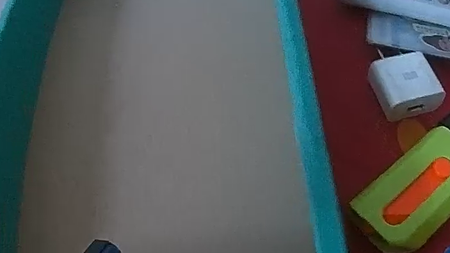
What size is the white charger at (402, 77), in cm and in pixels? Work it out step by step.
Physical span ≈ 3.5 cm
Opposite edges: (392, 56), (420, 114)
Apparent span = √((420 − 392)² + (114 − 56)²) = 64 px
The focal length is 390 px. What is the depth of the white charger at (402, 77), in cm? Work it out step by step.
Depth = focal length × physical span ÷ apparent span = 390 × 3.5 ÷ 64 = 21.3 cm
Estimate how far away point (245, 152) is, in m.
0.209
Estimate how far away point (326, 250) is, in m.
0.132
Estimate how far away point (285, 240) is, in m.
0.186
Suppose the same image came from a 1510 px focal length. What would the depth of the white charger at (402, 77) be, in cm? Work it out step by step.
Depth = focal length × physical span ÷ apparent span = 1510 × 3.5 ÷ 64 = 82.6 cm
